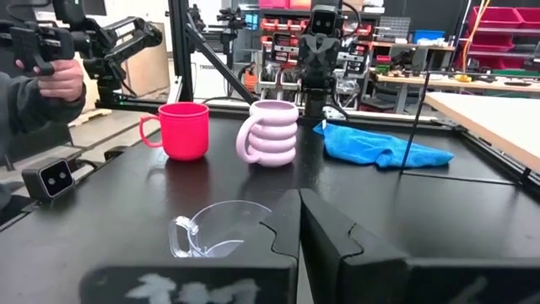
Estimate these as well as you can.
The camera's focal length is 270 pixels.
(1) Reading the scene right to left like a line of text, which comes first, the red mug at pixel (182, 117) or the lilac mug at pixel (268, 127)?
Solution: the lilac mug
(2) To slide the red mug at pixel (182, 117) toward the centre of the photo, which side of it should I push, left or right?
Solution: left
